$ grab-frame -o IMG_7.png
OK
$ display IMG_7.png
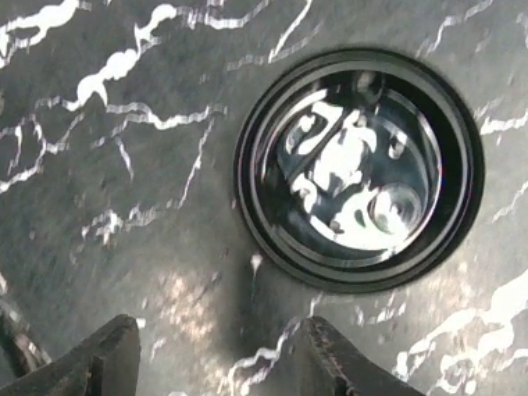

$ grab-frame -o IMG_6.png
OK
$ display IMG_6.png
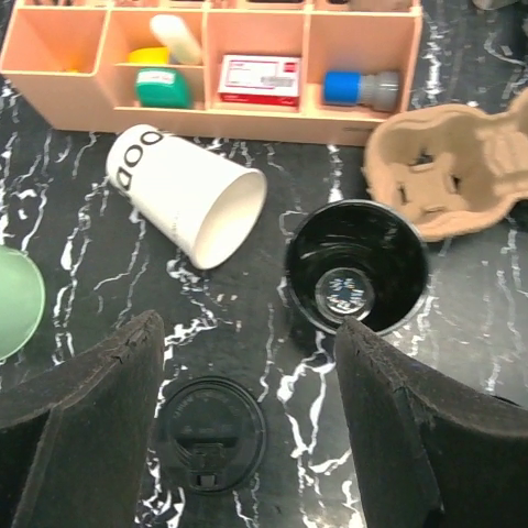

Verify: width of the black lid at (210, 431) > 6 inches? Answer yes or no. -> no
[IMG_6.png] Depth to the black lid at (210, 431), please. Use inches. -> Around 14.4 inches.
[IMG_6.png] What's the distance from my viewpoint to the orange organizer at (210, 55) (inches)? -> About 15.3 inches from the camera.
